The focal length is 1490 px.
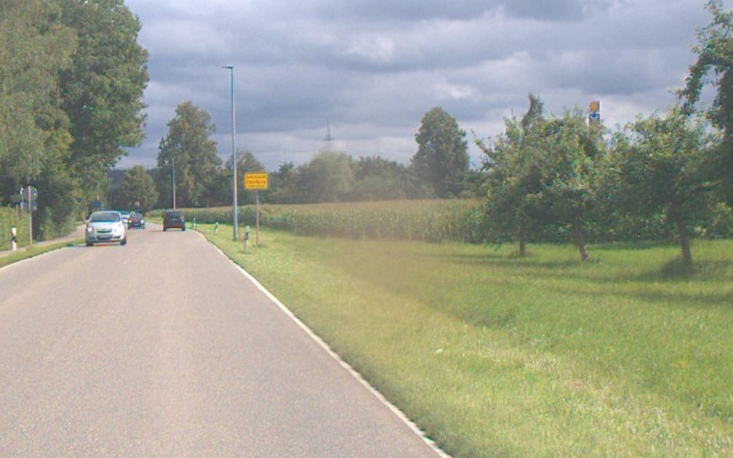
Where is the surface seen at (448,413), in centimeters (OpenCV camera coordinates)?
(58, 124, 1063)

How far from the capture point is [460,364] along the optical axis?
49.3 feet

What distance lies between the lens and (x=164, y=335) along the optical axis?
58.0 feet

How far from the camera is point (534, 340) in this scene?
18.4 metres

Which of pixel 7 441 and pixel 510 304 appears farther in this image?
pixel 510 304

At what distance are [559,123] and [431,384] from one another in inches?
1597

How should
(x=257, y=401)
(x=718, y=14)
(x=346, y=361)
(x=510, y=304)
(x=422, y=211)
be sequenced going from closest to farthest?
(x=718, y=14) < (x=257, y=401) < (x=346, y=361) < (x=510, y=304) < (x=422, y=211)

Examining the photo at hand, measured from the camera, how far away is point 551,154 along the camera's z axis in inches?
1958

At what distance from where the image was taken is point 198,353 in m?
15.6

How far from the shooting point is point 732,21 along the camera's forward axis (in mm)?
5963

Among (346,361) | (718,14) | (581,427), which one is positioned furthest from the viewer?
(346,361)

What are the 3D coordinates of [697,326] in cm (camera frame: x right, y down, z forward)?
(415, 118, 1933)

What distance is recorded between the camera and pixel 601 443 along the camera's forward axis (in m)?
9.88

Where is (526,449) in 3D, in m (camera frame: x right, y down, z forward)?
(0.93, 1.24, 8.89)

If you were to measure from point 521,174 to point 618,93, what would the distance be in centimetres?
4668

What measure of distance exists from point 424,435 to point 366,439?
472mm

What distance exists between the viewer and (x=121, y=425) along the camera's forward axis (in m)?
10.5

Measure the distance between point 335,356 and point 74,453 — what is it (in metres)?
6.32

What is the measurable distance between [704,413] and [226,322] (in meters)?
8.73

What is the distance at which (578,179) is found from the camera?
49.0 m

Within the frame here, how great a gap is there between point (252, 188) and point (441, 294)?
33.4m

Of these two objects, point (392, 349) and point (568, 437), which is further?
point (392, 349)

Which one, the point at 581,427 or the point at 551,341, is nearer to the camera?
the point at 581,427
